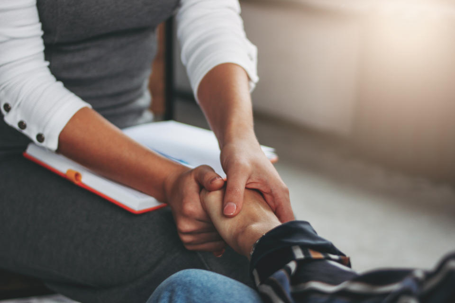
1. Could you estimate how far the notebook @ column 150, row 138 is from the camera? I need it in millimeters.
936 millimeters.
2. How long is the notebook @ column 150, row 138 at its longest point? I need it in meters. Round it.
0.29 meters.
